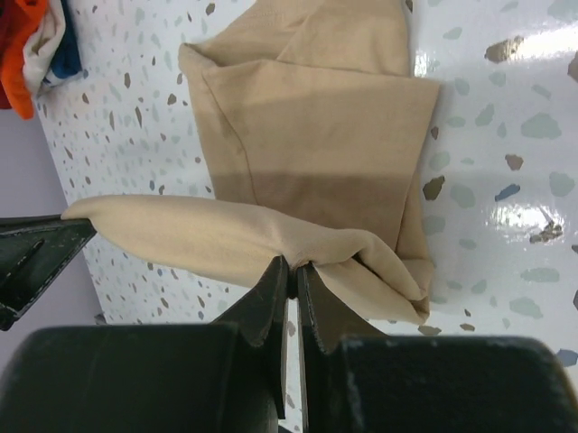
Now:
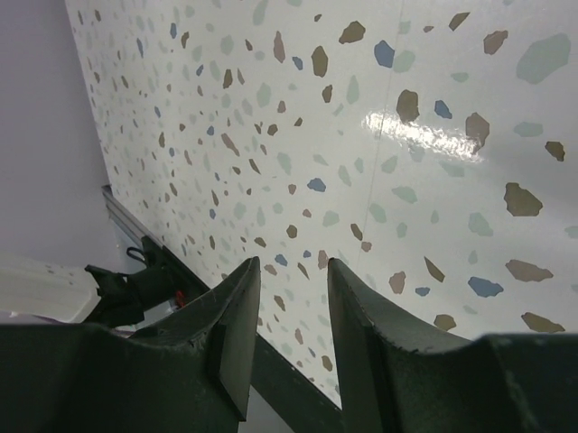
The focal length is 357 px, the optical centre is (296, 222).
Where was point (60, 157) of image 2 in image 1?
[56, 297]
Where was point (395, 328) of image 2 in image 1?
on the gripper
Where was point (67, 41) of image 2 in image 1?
[59, 201]
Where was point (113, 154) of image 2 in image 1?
[105, 285]
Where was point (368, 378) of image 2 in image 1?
on the gripper
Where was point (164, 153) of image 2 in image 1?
[153, 275]
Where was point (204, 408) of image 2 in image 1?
on the gripper
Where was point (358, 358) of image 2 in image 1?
on the gripper
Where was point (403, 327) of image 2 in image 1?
on the gripper
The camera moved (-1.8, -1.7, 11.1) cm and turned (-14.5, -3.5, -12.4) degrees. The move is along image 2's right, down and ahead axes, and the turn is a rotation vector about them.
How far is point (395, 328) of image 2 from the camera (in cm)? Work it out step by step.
Match in image 1: it moves with the camera, so can't triangulate
Estimated depth ≈ 7.5 cm
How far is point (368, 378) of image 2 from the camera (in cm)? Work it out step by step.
Match in image 1: it moves with the camera, so can't triangulate
Estimated depth ≈ 6.5 cm
